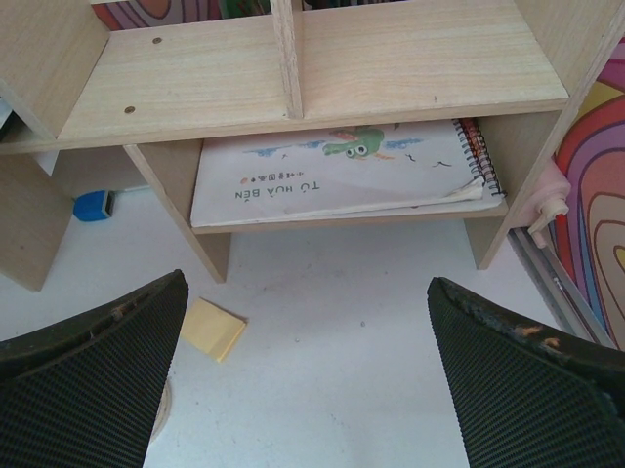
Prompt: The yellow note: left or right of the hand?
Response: left

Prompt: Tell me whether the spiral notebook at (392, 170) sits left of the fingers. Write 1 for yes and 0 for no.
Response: 0

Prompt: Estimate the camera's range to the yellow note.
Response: roughly 45 cm

